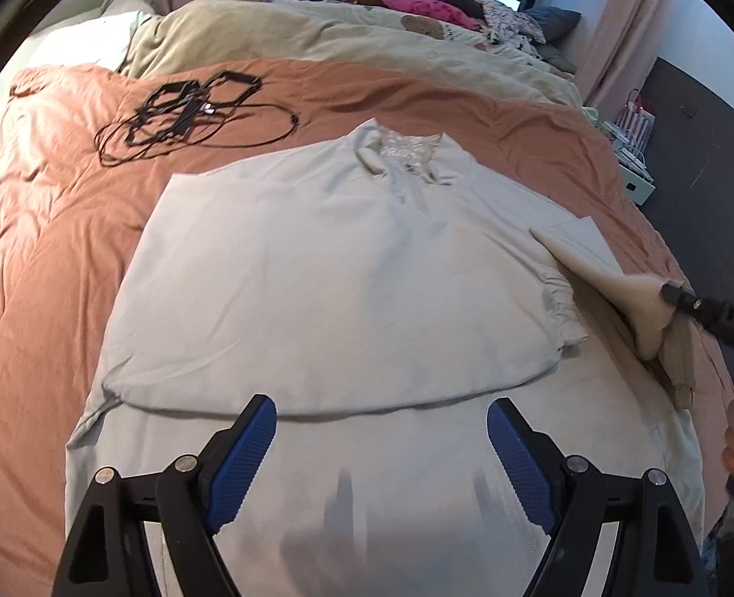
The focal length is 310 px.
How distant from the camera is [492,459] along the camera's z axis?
7.71 inches

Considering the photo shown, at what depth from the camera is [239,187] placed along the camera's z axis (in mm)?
333

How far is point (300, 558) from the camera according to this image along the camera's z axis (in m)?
0.139

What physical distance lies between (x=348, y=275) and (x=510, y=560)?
267 mm

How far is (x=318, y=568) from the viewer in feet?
0.448

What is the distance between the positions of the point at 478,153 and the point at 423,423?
1.657 ft

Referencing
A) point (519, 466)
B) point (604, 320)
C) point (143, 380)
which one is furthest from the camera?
point (604, 320)

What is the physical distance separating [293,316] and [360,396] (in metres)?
0.083

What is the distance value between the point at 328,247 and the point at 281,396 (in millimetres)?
151

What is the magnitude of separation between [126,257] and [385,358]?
0.963ft

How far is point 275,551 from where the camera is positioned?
0.139m

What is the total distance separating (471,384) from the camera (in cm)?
23.6

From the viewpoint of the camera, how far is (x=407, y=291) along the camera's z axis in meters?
0.283

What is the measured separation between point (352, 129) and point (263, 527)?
0.543 m

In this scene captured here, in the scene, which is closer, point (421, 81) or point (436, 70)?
point (421, 81)

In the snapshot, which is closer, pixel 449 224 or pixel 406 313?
pixel 406 313

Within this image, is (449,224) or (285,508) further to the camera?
(449,224)

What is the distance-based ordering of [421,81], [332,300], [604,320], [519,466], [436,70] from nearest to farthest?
[519,466] < [332,300] < [604,320] < [421,81] < [436,70]

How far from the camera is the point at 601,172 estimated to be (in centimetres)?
56.6

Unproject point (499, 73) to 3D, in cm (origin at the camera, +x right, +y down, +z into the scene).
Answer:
(37.7, -67.3, 69.3)

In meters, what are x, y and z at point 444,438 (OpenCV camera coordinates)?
(0.055, 0.100, 0.205)

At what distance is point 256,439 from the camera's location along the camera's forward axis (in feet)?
0.304

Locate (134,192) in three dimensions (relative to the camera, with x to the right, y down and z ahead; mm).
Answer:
(-320, -151, 328)
